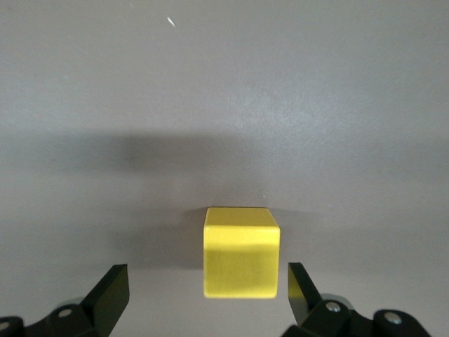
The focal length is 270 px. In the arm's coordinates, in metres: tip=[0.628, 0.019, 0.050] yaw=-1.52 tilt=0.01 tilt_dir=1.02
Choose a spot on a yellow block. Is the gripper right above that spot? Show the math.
Yellow block: pixel (242, 236)
Going straight down, the gripper lands at: (209, 261)
Offset right in the picture ≈ 0.021 m
Offset up in the picture ≈ 0.015 m
Picture right, in the arm's axes = (cos(yaw), sin(yaw)) = (cos(-1.52), sin(-1.52)) = (0.051, -0.999)
Picture up, in the arm's axes = (-sin(yaw), cos(yaw)) = (0.999, 0.051)
Move = offset right * picture right + offset up * picture up = 0.021 * (0.051, -0.999) + 0.015 * (0.999, 0.051) = (0.016, -0.020) m
Goal = tip + move = (0.628, 0.019) + (0.016, -0.020) = (0.644, -0.001) m
Distance to move = sqrt(0.016^2 + (-0.020)^2) = 0.026 m
Lined up (within 0.02 m)? 0.026 >= 0.02, so no
